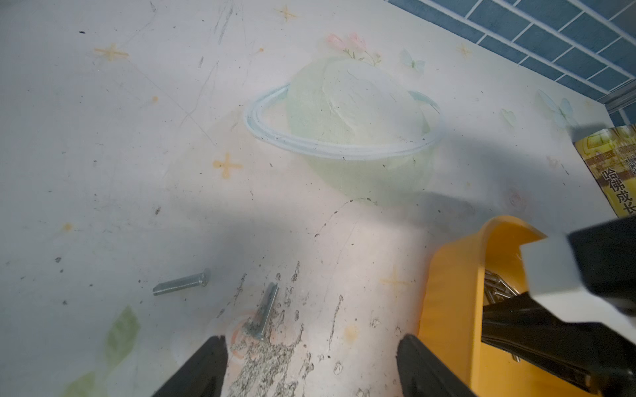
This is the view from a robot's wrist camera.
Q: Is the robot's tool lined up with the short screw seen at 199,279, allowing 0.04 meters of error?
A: Nope.
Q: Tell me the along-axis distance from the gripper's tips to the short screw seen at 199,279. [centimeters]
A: 6.1 centimeters.
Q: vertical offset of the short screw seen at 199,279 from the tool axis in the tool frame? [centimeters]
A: 2.5 centimeters down.
